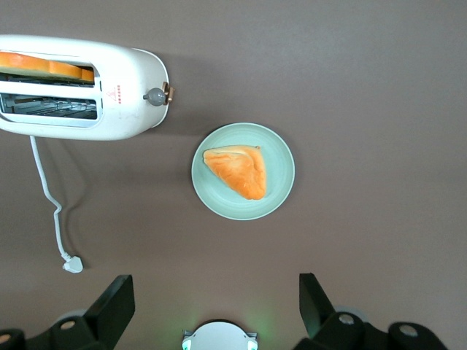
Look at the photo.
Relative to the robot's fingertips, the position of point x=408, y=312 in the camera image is lower.
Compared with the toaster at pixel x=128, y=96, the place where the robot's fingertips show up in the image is lower.
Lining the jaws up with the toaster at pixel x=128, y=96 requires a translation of 131 mm left and 128 mm up.
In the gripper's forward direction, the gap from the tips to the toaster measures 225 mm.
